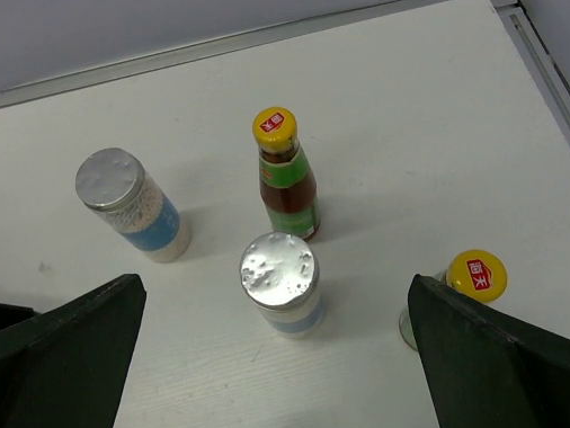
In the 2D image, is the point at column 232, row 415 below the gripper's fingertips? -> Yes.
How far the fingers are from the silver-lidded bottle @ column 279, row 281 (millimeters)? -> 171 mm.
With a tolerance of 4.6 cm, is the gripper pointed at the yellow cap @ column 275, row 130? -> No.
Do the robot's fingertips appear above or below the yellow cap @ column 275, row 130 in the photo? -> Below.
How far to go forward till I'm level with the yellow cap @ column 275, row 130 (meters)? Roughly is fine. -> 0.18 m.
